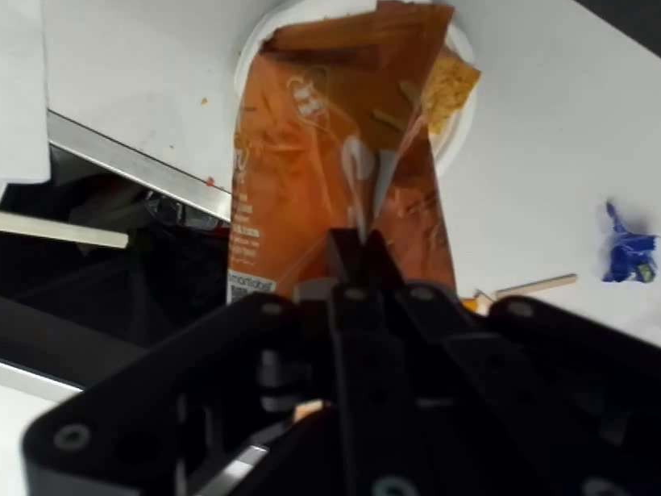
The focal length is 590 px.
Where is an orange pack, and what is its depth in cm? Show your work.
Pixel: (331, 142)
Edge pixels: (235, 152), (430, 151)
Size in the image = √((430 - 235)² + (152 - 151)²) = 195 px
Physical size ≈ 5.7 cm
Depth = focal length · physical size / size in the image = 590 · 5.7 / 195 = 17.2 cm
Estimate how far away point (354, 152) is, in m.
0.16
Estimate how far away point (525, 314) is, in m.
0.12
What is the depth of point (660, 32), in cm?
128.0
